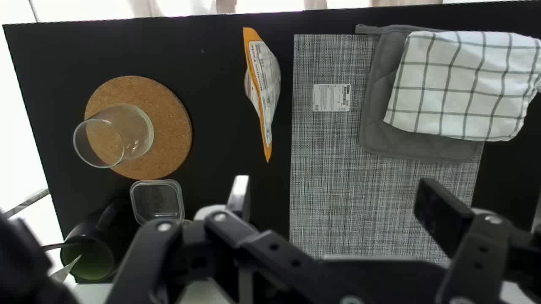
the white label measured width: 2.4 in.
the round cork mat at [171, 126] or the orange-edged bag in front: The orange-edged bag.
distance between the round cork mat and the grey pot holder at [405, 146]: 15.7 in.
